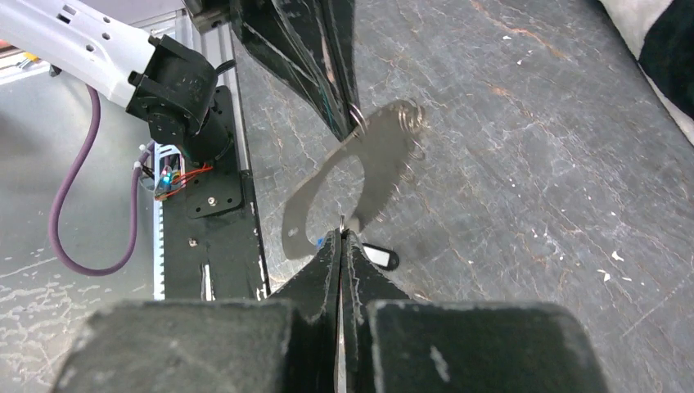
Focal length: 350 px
how much farther is point (341, 130) compared to point (529, 353)
Use inches. Digits only.
6.4
What's the distance from my viewpoint to point (662, 377)? Use inches. Digits only.
11.9
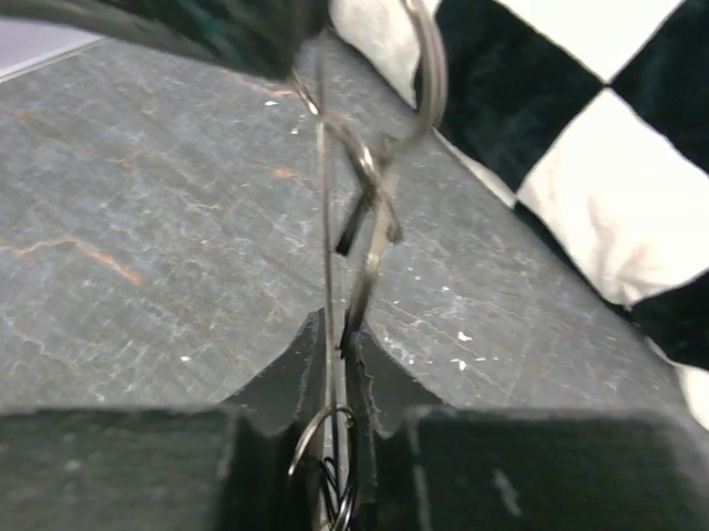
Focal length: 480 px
how much farther is point (213, 176) compared to point (671, 24)
Use inches. Digits only.
4.8
What's the distance from my viewpoint to point (521, 258)? Use inches. Digits only.
17.8
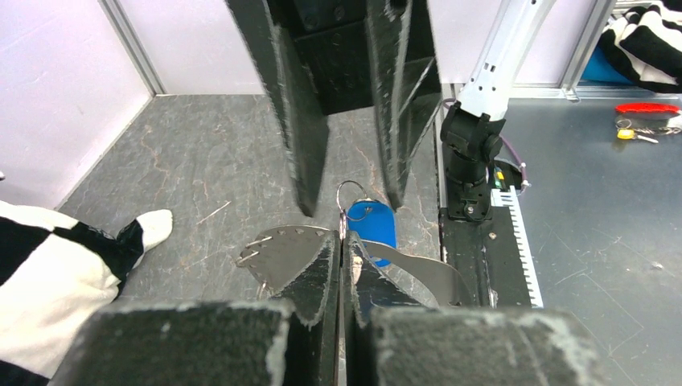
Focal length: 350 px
how much farther is point (533, 118) compared to point (516, 241)
Use inches. Digits only.
7.5
What's the distance from my viewpoint to point (204, 26)? Use inches. Digits only.
31.1
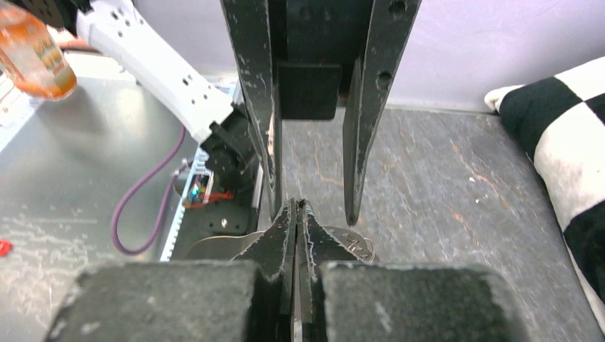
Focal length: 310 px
What's the distance from my viewpoint to point (282, 97)? Use inches. Digits only.
7.6
